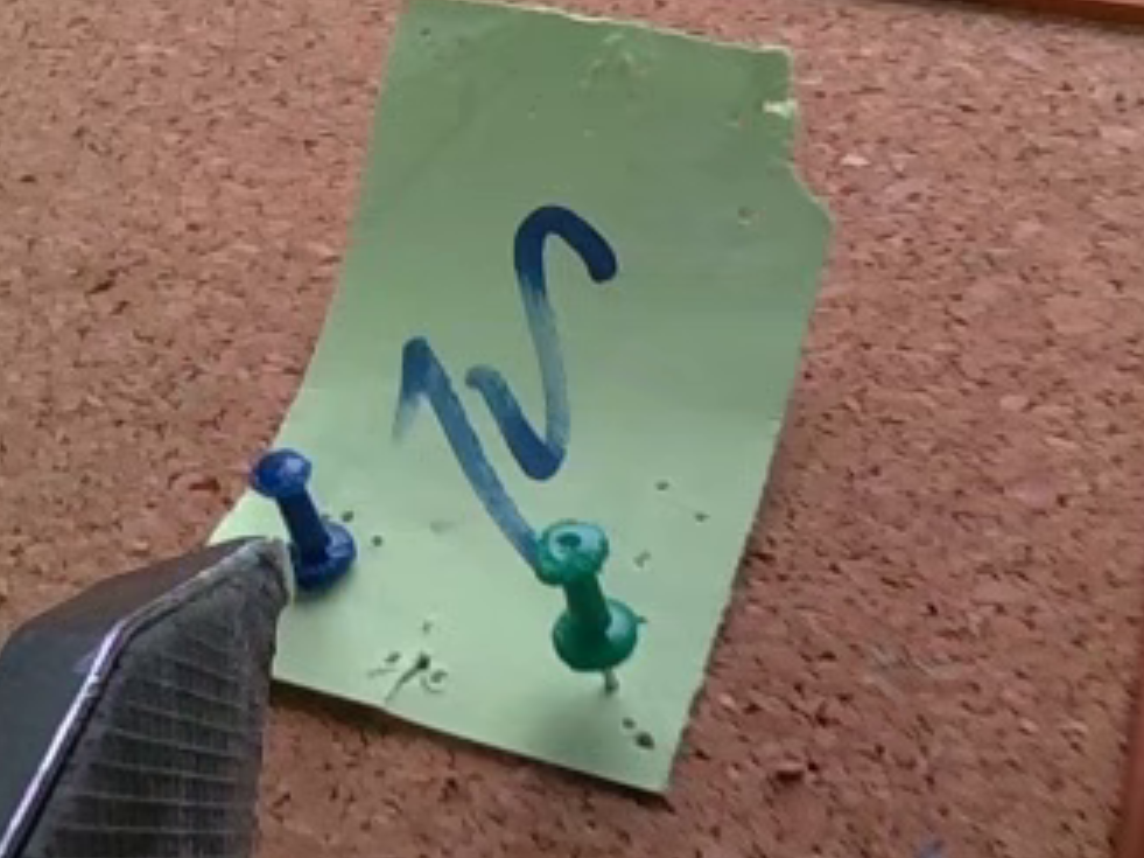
What's the green note at 582,187's width? I need it in centimeters. Reply in plain English.
Around 5.0 centimeters across.
Work out which of the green note at 582,187 and the blue-headed pushpin at 281,474 is closer to the camera. Reply in plain English.
The blue-headed pushpin is the nearer one.
